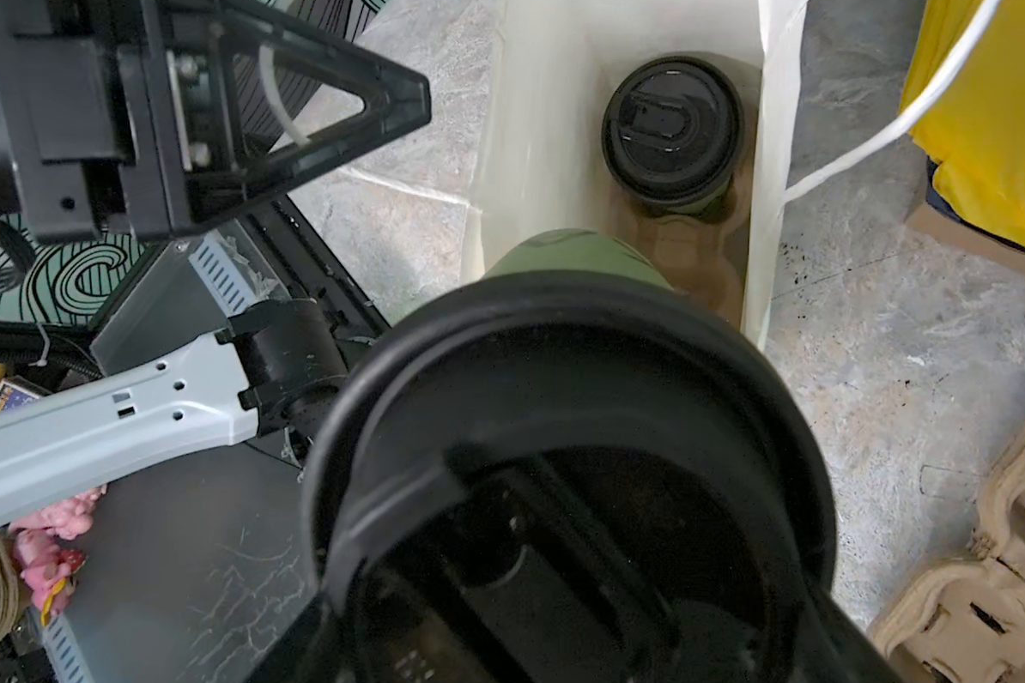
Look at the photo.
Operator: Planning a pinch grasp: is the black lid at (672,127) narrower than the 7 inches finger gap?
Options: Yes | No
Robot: Yes
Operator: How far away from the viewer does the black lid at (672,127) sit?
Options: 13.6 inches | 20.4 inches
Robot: 13.6 inches
